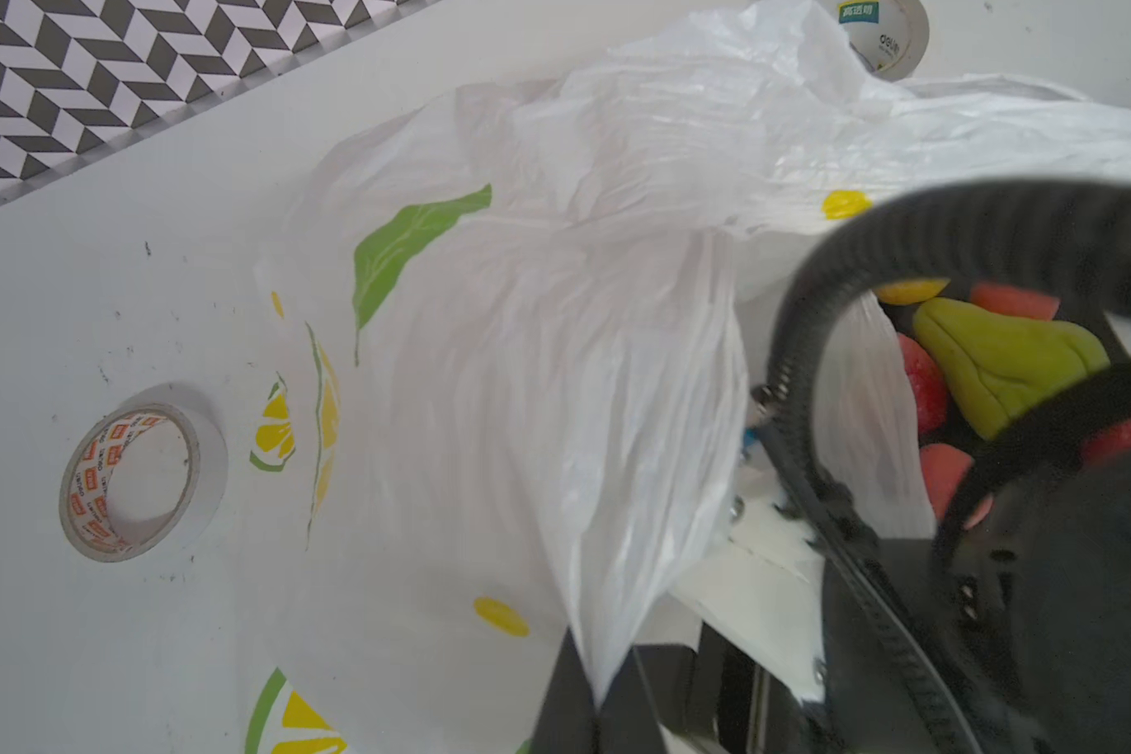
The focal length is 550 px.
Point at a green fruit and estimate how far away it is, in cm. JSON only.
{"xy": [1009, 359], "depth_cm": 28.6}
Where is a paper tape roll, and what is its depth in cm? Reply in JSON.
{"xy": [151, 424], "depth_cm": 38.0}
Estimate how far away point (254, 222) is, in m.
0.43
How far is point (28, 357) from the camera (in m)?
0.41
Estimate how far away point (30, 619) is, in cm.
34.8
